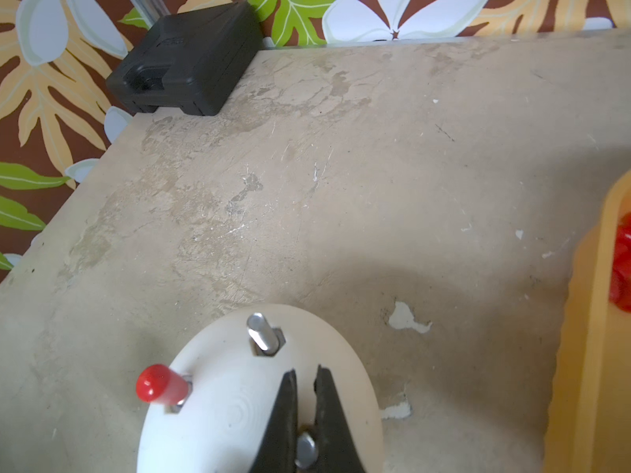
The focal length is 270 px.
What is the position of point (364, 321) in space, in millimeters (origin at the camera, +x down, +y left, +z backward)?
(65, -40, -222)

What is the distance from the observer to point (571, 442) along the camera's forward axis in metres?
0.121

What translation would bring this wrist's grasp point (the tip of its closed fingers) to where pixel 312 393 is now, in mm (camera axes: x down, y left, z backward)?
(4, -3, -3)

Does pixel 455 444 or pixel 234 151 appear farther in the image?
pixel 234 151

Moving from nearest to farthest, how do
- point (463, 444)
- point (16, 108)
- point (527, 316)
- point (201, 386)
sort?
1. point (201, 386)
2. point (463, 444)
3. point (527, 316)
4. point (16, 108)

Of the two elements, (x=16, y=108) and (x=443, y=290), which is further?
(x=16, y=108)

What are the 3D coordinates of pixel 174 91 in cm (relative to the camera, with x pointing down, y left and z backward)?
(-20.4, 21.3, -38.8)

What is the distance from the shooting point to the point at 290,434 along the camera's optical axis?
67mm

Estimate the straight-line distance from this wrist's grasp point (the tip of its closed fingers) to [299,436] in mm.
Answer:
18

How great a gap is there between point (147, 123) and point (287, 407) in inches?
21.59

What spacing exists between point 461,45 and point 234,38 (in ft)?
1.056

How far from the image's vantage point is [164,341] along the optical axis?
0.265 m

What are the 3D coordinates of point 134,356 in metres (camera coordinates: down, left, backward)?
(0.117, 0.189, -0.267)

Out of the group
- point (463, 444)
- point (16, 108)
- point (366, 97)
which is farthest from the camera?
point (16, 108)

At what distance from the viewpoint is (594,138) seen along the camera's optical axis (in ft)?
0.784

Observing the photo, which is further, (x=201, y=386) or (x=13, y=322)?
(x=13, y=322)

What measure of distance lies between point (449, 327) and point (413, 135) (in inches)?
7.34

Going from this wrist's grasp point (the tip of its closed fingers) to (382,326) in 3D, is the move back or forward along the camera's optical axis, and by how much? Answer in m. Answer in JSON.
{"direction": "forward", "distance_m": 0.122}

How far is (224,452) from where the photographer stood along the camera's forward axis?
0.090 m

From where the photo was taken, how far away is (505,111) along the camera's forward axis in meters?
0.274

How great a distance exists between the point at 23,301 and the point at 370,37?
627 millimetres

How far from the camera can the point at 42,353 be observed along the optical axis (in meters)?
0.304

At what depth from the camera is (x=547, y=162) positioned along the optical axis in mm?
240

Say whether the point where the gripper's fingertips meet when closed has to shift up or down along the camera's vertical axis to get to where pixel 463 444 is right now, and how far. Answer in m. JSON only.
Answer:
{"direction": "down", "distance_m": 0.073}

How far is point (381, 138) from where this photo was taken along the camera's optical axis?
0.303 m

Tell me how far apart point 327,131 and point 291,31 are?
0.840ft

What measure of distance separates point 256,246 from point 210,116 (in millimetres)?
256
